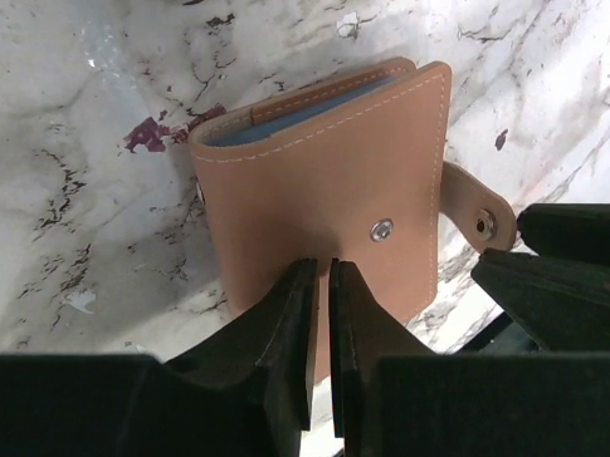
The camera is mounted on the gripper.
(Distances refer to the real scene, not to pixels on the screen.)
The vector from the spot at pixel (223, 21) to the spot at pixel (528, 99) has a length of 14.8 cm.
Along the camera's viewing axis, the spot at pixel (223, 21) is 11.4 cm out.
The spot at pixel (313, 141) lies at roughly 12.1 cm from the camera.
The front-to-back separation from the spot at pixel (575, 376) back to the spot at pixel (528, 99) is 17.3 cm.
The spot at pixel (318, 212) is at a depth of 13.8 cm.
